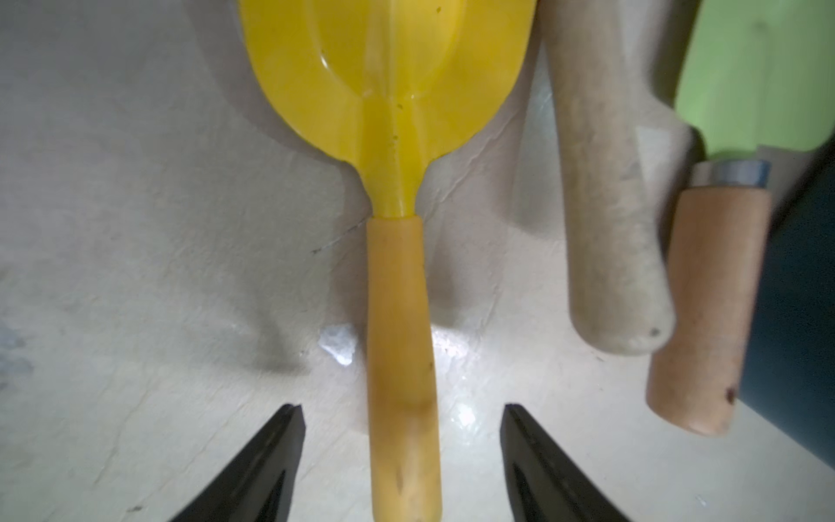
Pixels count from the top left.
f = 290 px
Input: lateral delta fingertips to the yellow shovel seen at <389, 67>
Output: Maybe 0.4 cm left.
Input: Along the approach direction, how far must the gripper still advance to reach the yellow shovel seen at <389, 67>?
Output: 2.7 cm ahead.
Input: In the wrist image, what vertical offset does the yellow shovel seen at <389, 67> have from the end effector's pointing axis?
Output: 9.4 cm up in the wrist view.
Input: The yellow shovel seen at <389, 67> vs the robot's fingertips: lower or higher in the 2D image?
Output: In the 2D image, the yellow shovel seen at <389, 67> appears higher than the robot's fingertips.
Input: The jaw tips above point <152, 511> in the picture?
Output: Yes.
